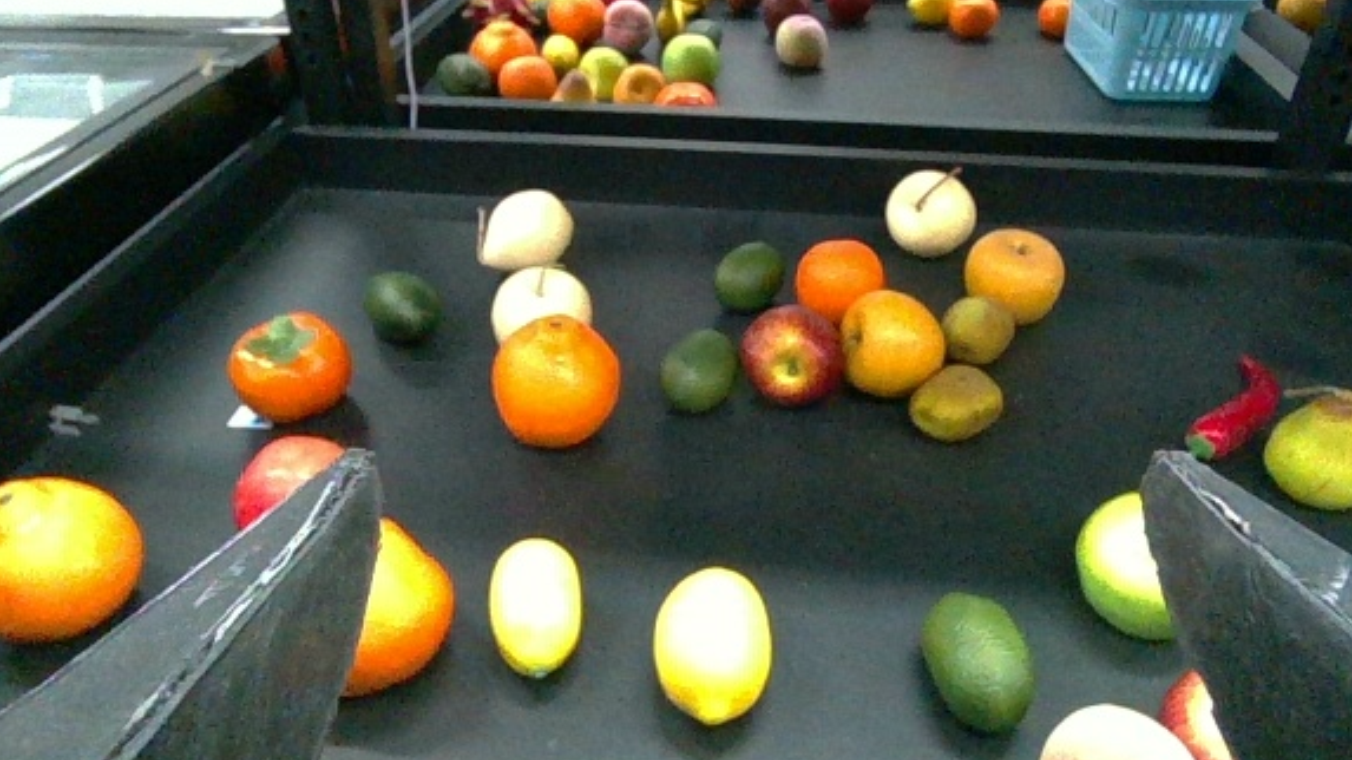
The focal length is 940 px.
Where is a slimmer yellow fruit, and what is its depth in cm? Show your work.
Position in the image: (536, 607)
Edge pixels: (535, 539), (535, 678)
Span in the image = 678 - 539 = 139 px
Physical span ~ 8.0 cm
Distance = focal length * physical span / span in the image = 940 * 8.0 / 139 = 54.1 cm
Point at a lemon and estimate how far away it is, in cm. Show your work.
Position in the image: (711, 643)
Edge pixels: (712, 567), (712, 725)
Span in the image = 725 - 567 = 158 px
Physical span ~ 8.5 cm
Distance = focal length * physical span / span in the image = 940 * 8.5 / 158 = 50.6 cm
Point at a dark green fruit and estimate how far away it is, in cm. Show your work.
Position in the image: (975, 657)
Edge pixels: (932, 685), (1026, 642)
Span in the image = sqrt((1026 - 932)**2 + (685 - 642)**2) = 103 px
Physical span ~ 5.8 cm
Distance = focal length * physical span / span in the image = 940 * 5.8 / 103 = 52.9 cm
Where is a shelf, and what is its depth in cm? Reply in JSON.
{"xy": [845, 513], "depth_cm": 66.4}
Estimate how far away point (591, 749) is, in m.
0.512
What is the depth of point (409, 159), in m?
1.081
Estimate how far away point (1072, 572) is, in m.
0.617
